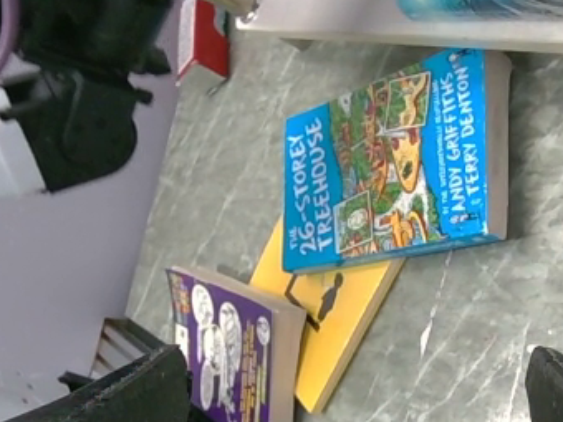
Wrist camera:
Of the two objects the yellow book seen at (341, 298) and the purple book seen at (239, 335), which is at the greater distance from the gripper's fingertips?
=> The purple book
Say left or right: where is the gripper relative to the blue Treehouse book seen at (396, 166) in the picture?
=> Left
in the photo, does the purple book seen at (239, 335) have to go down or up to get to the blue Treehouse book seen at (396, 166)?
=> Up
